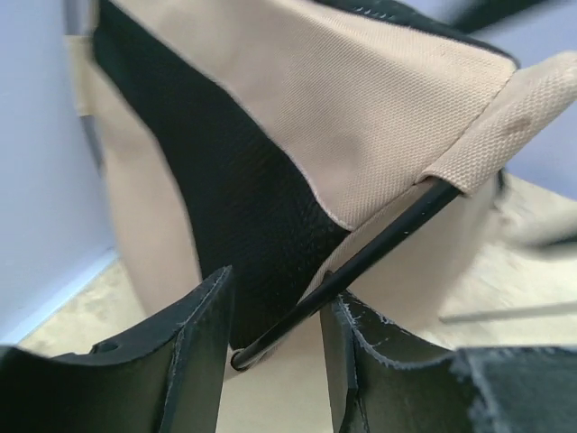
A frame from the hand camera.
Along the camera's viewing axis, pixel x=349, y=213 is 13 centimeters out.
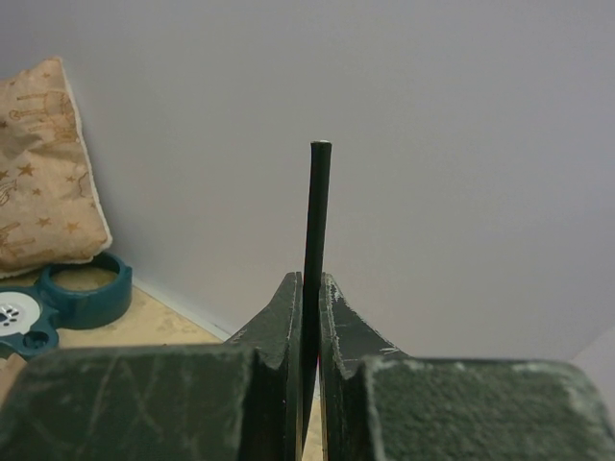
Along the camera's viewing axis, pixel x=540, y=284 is 55 centimeters out.
